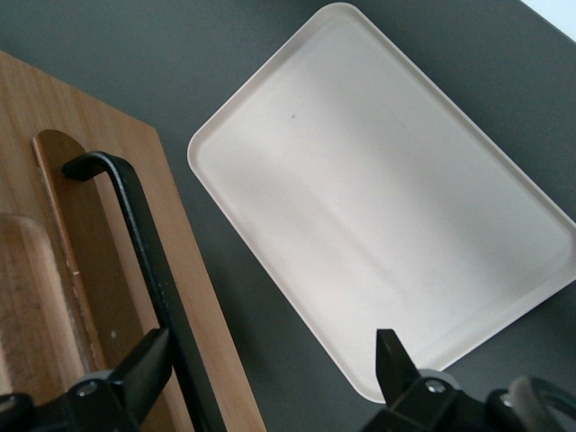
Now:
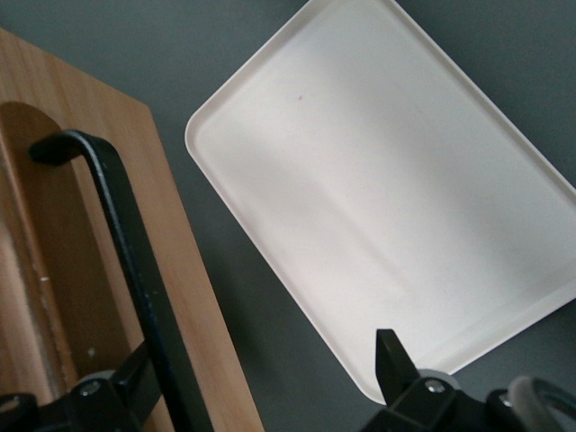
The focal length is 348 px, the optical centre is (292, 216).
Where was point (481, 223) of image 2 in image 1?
[462, 228]
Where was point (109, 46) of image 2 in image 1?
[116, 72]
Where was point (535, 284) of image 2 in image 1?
[515, 284]
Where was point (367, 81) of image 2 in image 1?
[354, 100]
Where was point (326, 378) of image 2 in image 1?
[323, 379]
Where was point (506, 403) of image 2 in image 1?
on the gripper
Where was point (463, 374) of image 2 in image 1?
[452, 371]
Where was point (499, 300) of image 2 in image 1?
[483, 299]
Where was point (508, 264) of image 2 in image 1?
[489, 265]
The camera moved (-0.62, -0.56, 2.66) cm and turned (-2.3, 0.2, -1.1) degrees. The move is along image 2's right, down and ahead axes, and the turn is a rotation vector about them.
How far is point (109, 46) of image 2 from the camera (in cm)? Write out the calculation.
Match in image 1: (116, 72)
Lens distortion: small
Without the rotation = (116, 72) rotated by (2.3, -0.2, 1.1) degrees = (114, 52)
Parallax in y = 52 - 46 = 6 px, too small to triangulate
Depth ≈ 44.2 cm
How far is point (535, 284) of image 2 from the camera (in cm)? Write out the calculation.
Match in image 1: (515, 284)
Lens distortion: small
Without the rotation = (515, 284) rotated by (2.3, -0.2, 1.1) degrees = (510, 274)
Parallax in x = 510 - 535 = -25 px
Pixels from centre = 510 - 292 = 218 px
Depth = (focal length × move right - pixels from centre × move ahead) / parallax = (348 × (-0.62) - 218 × 2.66) / (-25) = (-215.76 - 579.88) / (-25) = -795.64 / (-25) = 31.8 cm
